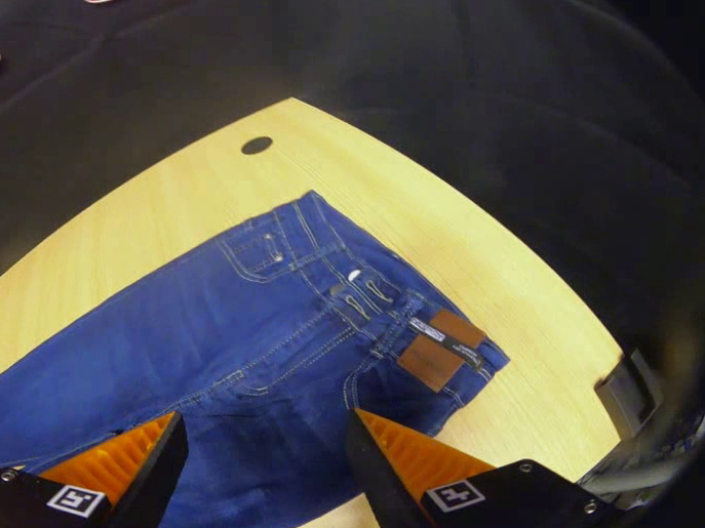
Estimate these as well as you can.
The light wooden table near (x=173, y=200) — depth, in inches? No need to be exact. ~15 inches
Quick one: depth of point (x=331, y=118), in inches? No need to be exact. ~19 inches
Guess how far the waist near (x=378, y=295) is from the lens. Answer in inches. No need to be exact. ~9 inches
Which is farther from the spot the photo was taken from, point (x=464, y=392) or point (x=51, y=354)? point (x=51, y=354)
what is distance of point (x=444, y=278) to the camera
Answer in inches. No need to be exact. ~11 inches
